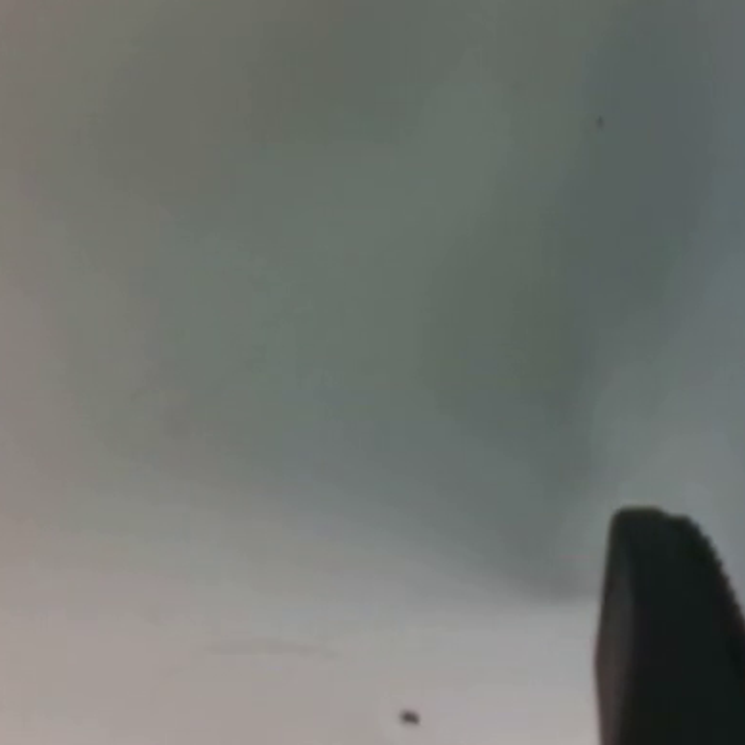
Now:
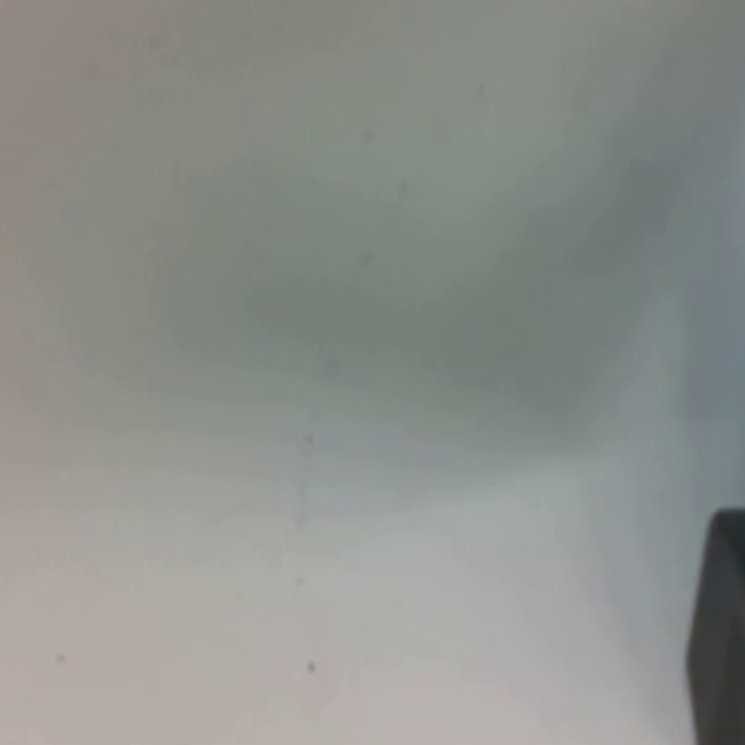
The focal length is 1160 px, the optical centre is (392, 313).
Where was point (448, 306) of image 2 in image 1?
out of view
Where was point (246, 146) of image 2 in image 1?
out of view
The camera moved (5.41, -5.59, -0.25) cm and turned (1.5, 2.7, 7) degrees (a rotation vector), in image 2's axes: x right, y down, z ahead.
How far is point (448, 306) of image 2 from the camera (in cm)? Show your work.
Match in image 1: out of view, so can't triangulate
Depth: about 11.7 cm
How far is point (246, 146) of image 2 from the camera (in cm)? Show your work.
Match in image 1: out of view, so can't triangulate
Depth: about 11.0 cm
